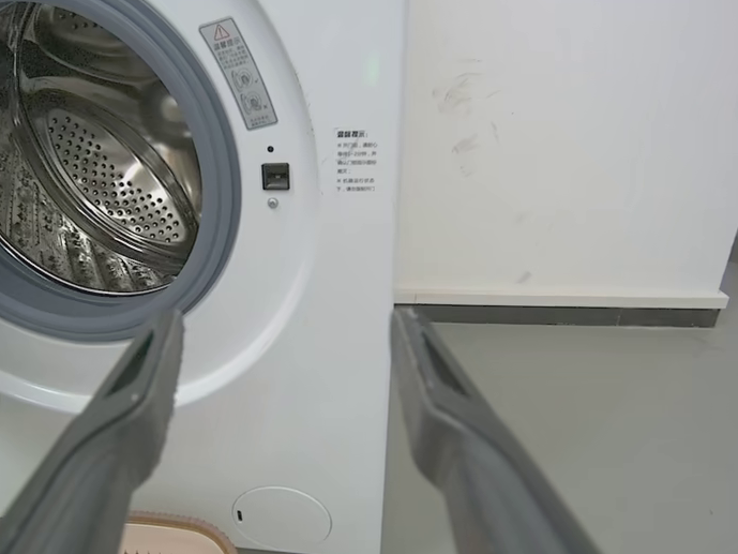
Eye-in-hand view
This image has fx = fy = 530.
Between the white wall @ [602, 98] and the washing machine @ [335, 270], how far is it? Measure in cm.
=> ~73.5cm
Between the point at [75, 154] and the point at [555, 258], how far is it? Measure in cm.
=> ~89.2cm
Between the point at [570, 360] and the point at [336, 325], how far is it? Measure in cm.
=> ~72.1cm
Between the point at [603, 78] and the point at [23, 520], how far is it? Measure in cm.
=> ~105.8cm
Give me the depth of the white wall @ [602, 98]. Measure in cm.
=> ~97.3cm
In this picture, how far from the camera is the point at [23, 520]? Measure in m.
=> ~0.060m
